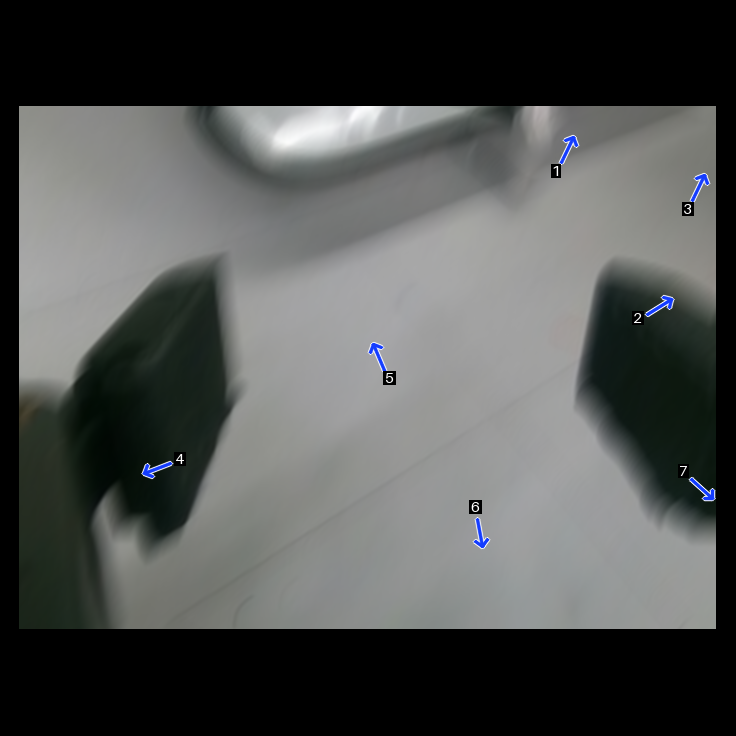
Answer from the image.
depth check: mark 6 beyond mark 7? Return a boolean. true
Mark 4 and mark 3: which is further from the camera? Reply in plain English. Mark 3 is farther.
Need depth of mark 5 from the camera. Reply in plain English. Looks like 0.168 m.
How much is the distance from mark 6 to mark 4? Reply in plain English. About 0.091 m.
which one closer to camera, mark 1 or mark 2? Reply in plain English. Mark 2.
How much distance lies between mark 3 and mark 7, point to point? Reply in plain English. 0.220 m or so.
